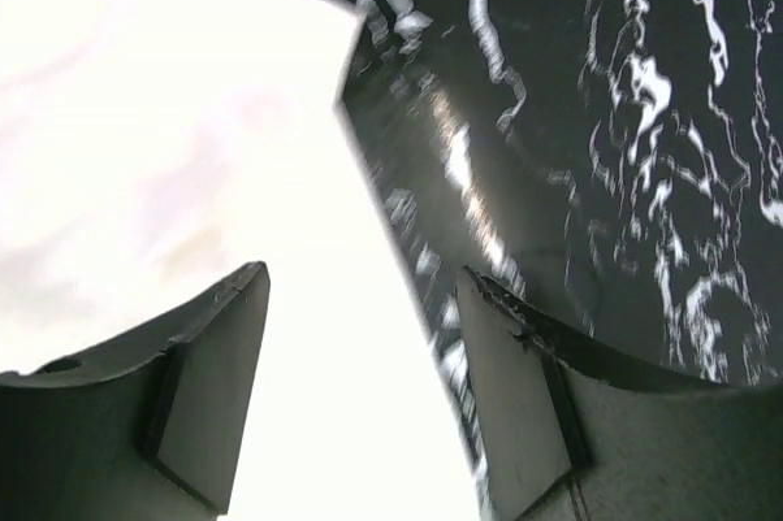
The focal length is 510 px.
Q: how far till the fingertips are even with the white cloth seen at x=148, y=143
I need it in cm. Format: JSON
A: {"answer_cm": 7.3}
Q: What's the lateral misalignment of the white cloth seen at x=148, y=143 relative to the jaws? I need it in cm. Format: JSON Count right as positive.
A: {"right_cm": -8.9}
